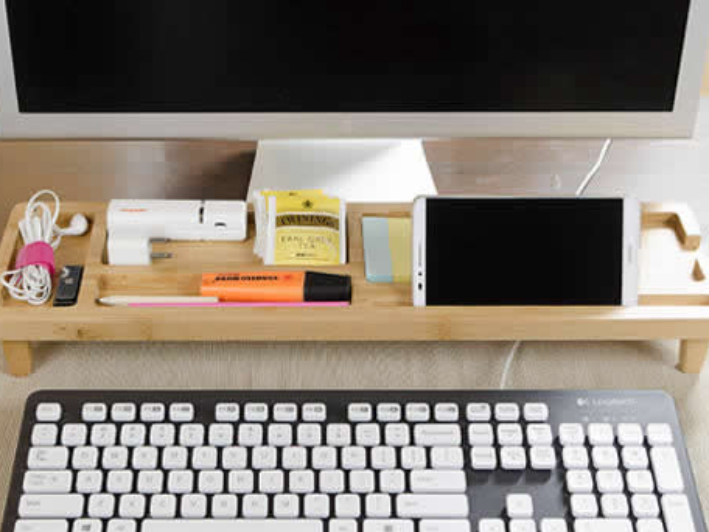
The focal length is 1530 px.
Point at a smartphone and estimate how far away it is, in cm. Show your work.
Pixel: (524, 251)
Edge pixels: (412, 251), (638, 251)
Apparent size = 638 - 412 = 226 px
Physical size: about 15.9 cm
Distance from the camera = focal length * physical size / apparent size = 1530 * 15.9 / 226 = 107.6 cm
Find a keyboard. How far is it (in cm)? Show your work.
Pixel: (353, 478)
Edge pixels: (11, 478), (689, 478)
Apparent size = 689 - 11 = 678 px
Physical size: about 44.4 cm
Distance from the camera = focal length * physical size / apparent size = 1530 * 44.4 / 678 = 100.2 cm
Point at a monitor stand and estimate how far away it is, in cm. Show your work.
Pixel: (344, 168)
Edge pixels: (254, 164), (429, 171)
Apparent size = sqrt((429 - 254)^2 + (171 - 164)^2) = 175 px
Physical size: about 14.3 cm
Distance from the camera = focal length * physical size / apparent size = 1530 * 14.3 / 175 = 125.0 cm
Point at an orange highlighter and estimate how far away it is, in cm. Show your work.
Pixel: (277, 287)
Edge pixels: (202, 285), (352, 288)
Apparent size = sqrt((352 - 202)^2 + (288 - 285)^2) = 150 px
Physical size: about 10.7 cm
Distance from the camera = focal length * physical size / apparent size = 1530 * 10.7 / 150 = 109.1 cm
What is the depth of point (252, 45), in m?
1.118
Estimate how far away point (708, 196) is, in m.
1.273
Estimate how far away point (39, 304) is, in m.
1.087
